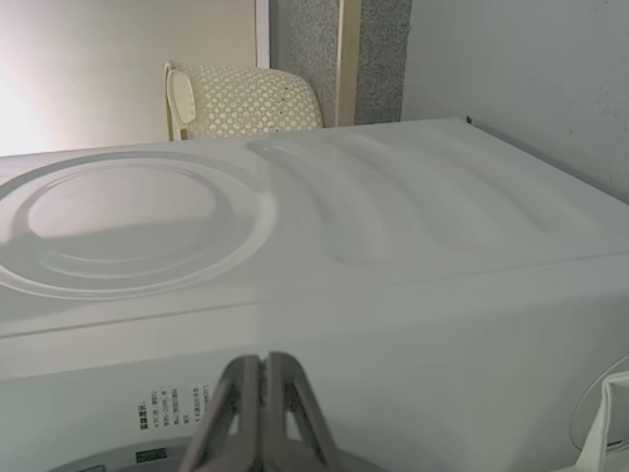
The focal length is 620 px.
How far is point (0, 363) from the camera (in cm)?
37.1
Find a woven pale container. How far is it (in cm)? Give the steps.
Pixel: (242, 101)
Edge pixels: (167, 101), (314, 92)
Span in pixels = √((314 - 167)² + (101 - 92)²) = 147 px
Actual span ≈ 25.0 cm
Distance = focal length · actual span / span in pixels = 620 · 25.0 / 147 = 105.4 cm
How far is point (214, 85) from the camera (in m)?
1.02
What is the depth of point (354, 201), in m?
0.58
